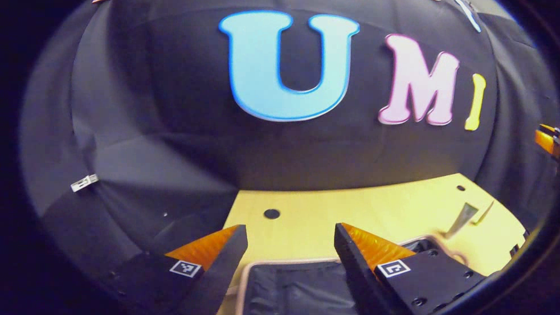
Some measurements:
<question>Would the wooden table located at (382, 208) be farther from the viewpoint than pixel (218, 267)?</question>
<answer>Yes</answer>
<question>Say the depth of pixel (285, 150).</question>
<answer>Looks like 52.2 cm.</answer>
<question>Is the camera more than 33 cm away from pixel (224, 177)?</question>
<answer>Yes</answer>
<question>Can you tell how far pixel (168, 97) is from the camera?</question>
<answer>I'd estimate 40.9 cm.</answer>
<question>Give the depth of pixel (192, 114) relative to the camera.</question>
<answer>44.4 cm or so.</answer>
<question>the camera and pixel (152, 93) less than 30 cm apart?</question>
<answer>No</answer>
